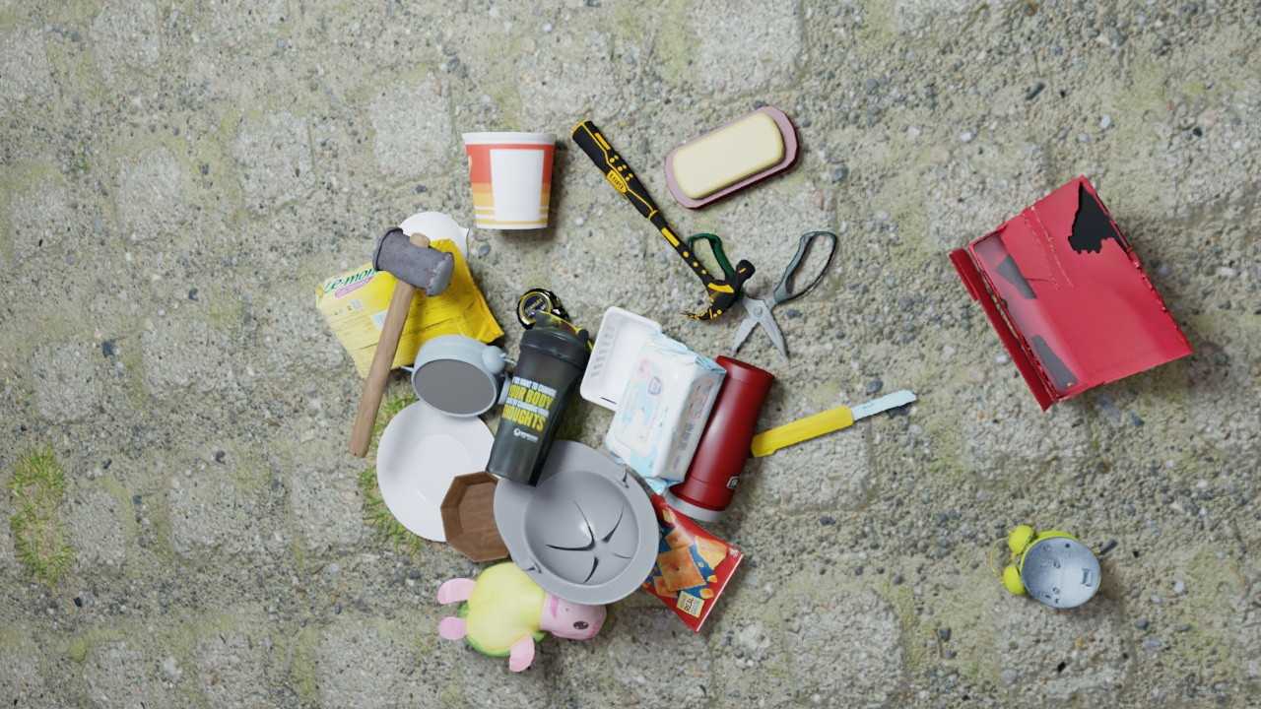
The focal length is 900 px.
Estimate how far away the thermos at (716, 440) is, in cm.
114.8
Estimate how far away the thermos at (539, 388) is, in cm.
119.3
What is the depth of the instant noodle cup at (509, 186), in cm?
120.4
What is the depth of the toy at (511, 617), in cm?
124.5
